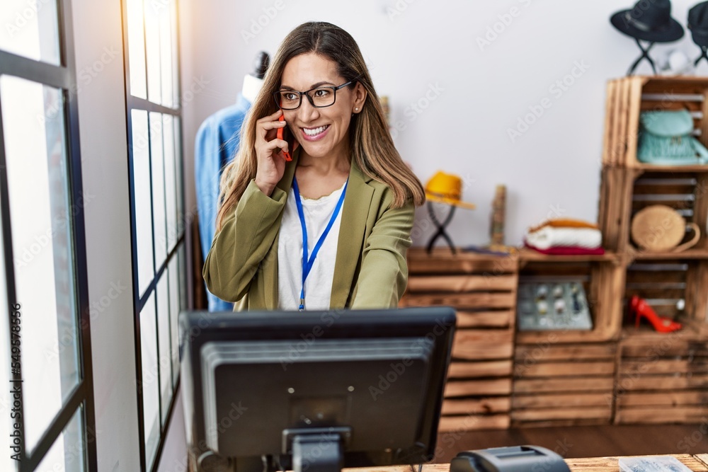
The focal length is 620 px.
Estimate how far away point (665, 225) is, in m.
3.504
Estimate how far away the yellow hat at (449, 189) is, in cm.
334.4
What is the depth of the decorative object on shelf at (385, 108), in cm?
334.8
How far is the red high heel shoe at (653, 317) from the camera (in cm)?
359.6
